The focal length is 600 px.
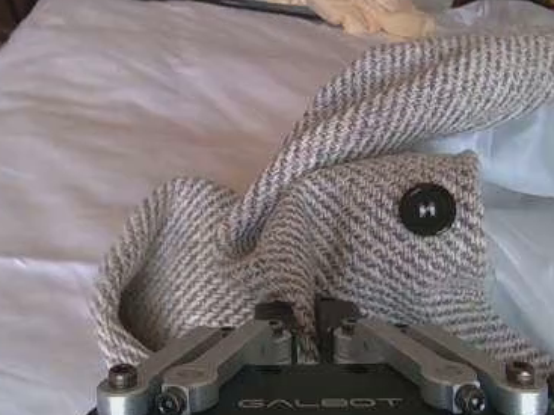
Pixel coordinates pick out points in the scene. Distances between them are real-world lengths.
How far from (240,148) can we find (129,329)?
0.920 feet

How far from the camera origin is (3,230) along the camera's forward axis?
324 millimetres

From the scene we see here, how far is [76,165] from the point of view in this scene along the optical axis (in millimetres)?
405

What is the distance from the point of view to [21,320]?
271 mm

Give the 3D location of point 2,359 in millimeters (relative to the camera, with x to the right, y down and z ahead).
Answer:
(-115, 64, 251)

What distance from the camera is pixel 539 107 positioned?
0.842 ft

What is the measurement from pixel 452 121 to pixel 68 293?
0.197m

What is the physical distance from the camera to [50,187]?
37.3 centimetres

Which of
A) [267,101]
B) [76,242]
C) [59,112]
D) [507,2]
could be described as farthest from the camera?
[507,2]

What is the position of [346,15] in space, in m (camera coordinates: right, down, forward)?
(0.137, -0.379, 1.160)

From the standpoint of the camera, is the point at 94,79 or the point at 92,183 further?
the point at 94,79

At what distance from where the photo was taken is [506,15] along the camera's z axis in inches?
62.67

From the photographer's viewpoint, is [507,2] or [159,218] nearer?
[159,218]

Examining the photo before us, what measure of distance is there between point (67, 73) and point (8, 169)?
226 millimetres

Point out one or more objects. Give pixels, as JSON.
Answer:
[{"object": "tweed jacket", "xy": [373, 216]}, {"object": "black button", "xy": [429, 209]}]

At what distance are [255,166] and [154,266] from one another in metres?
0.231

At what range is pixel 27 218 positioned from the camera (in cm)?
33.9

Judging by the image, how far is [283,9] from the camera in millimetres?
1182
